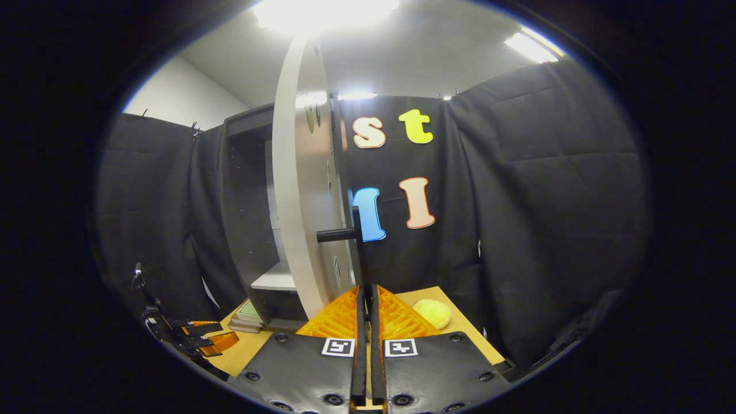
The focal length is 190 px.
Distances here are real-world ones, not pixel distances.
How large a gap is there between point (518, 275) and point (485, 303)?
0.100 metres

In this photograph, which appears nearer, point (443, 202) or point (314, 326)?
point (314, 326)

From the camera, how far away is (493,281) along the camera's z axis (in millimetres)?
253

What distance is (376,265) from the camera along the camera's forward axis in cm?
32.9

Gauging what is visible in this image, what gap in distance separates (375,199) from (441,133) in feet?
0.708

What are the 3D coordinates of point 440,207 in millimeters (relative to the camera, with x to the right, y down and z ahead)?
(135, -9, 334)

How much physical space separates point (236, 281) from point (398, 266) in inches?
17.35

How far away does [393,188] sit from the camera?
33.2 centimetres

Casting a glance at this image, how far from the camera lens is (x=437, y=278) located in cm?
33.6

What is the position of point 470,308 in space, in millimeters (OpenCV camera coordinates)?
(210, 229, 293)

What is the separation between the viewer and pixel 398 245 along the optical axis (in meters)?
0.332

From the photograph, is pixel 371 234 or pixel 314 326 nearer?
pixel 314 326

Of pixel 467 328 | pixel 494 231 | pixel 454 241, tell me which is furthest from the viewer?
pixel 454 241

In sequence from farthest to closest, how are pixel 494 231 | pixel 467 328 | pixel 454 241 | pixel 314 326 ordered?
pixel 454 241 > pixel 494 231 > pixel 467 328 > pixel 314 326

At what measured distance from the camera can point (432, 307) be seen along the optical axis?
19.7 cm

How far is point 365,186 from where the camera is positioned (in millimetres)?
326

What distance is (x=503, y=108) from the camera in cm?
20.9

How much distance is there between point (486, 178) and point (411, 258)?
0.713 ft

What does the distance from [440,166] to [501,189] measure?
5.23 inches

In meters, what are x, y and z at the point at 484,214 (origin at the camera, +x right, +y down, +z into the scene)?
(0.201, 0.005, 0.279)

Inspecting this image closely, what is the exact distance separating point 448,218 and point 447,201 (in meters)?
0.037

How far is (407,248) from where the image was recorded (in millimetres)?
333
